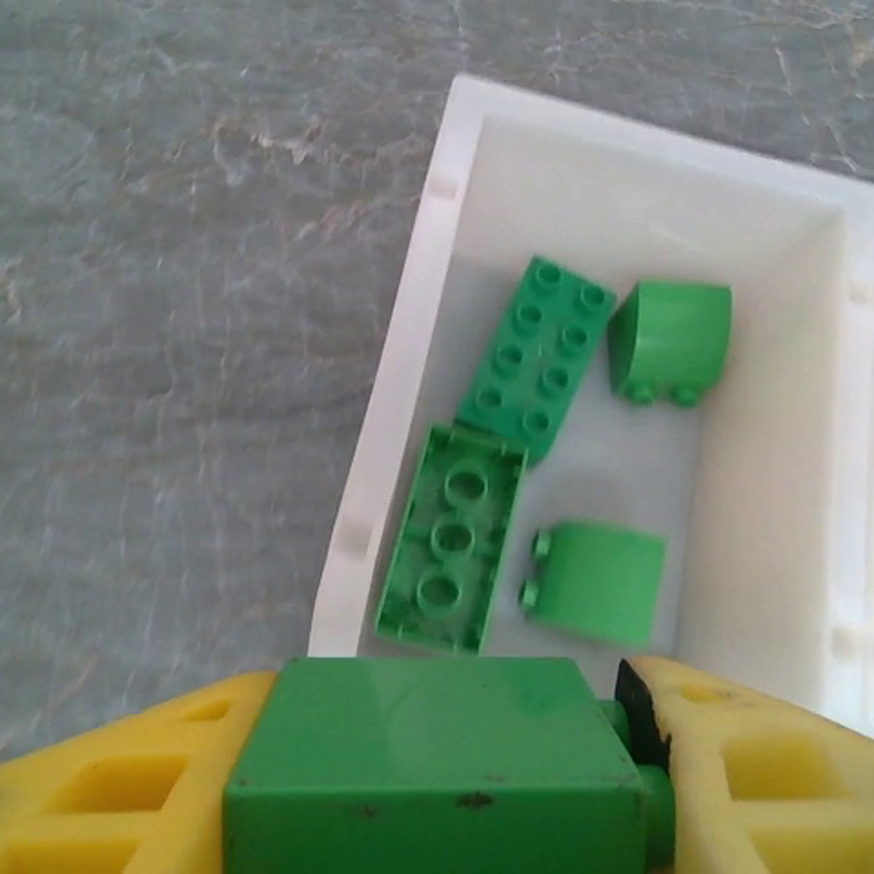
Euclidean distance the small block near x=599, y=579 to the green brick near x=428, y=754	6 inches
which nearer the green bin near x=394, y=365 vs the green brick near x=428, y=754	the green brick
